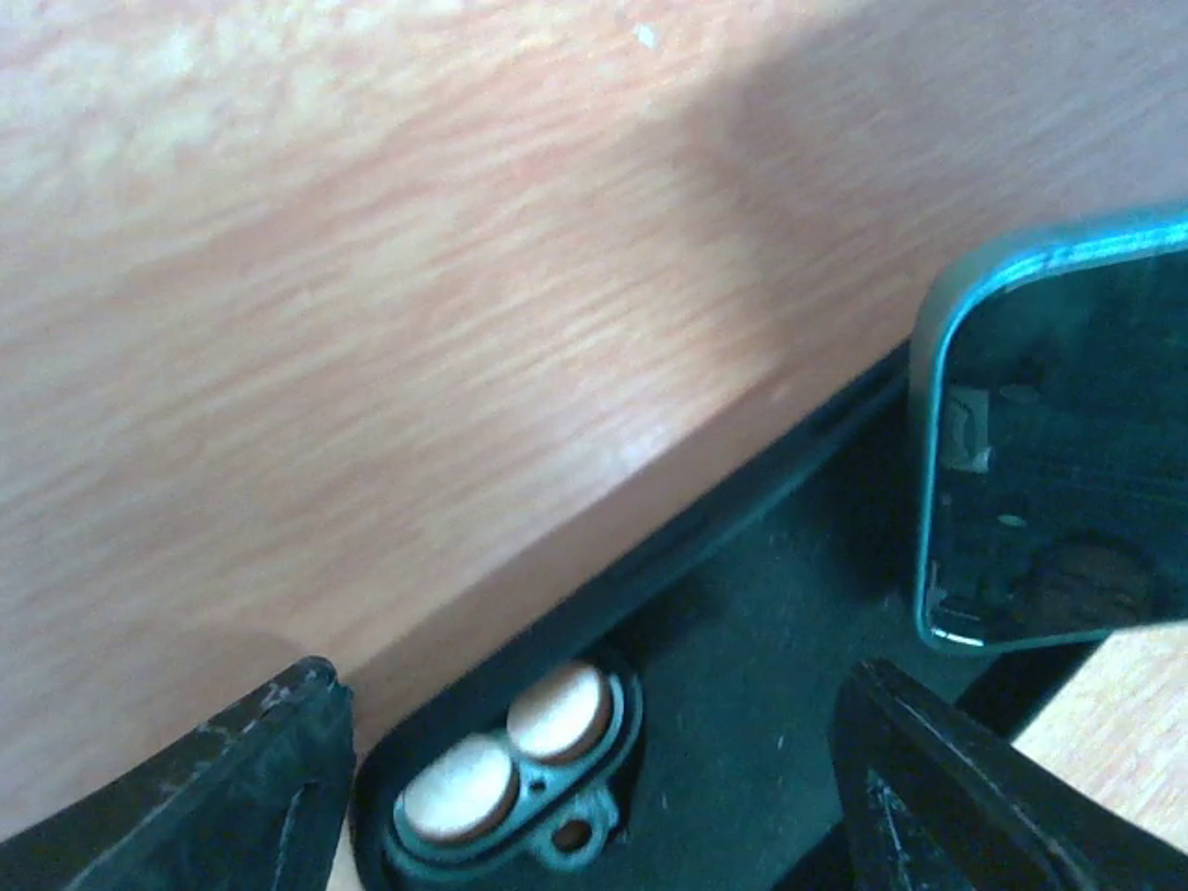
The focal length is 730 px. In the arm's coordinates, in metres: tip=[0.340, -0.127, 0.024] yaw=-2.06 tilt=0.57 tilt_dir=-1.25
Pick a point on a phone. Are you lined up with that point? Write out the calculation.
Phone: pixel (1049, 338)
Spot straight below the gripper: (557, 664)
Gap right in the picture ≈ 0.049 m
Gap up in the picture ≈ 0.046 m
Picture right, in the arm's axes = (cos(yaw), sin(yaw)) = (cos(-2.06), sin(-2.06)) = (-0.470, -0.883)
Picture up, in the arm's axes = (-sin(yaw), cos(yaw)) = (0.883, -0.470)
Move = gap right × picture right + gap up × picture up = 0.049 × (-0.470, -0.883) + 0.046 × (0.883, -0.470) = (0.018, -0.065) m
New position = tip + move = (0.340, -0.127) + (0.018, -0.065) = (0.358, -0.192) m
Distance to move = √(0.018² + (-0.065)²) = 0.067 m
Lined up (within 0.02 m)? 0.067 ≥ 0.02, so no
